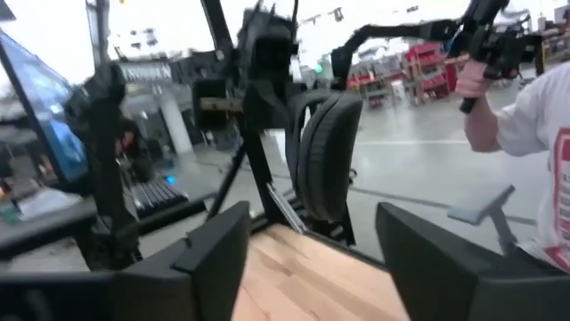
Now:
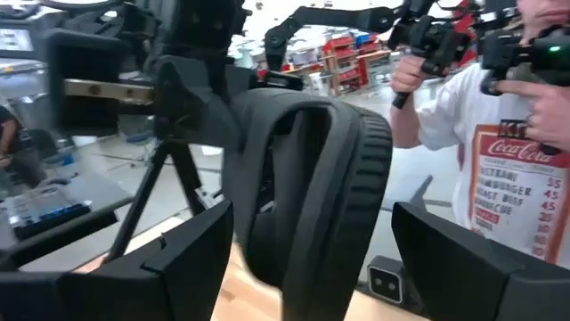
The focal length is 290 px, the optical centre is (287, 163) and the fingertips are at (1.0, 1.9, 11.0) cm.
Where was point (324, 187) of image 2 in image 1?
[305, 149]
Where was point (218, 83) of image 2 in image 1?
[281, 92]
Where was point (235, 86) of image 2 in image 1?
[290, 93]
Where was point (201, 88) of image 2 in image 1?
[270, 96]
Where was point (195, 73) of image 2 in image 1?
[266, 88]
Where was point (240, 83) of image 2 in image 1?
[293, 94]
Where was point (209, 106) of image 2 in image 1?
[275, 107]
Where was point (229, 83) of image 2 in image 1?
[286, 91]
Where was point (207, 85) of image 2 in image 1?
[274, 94]
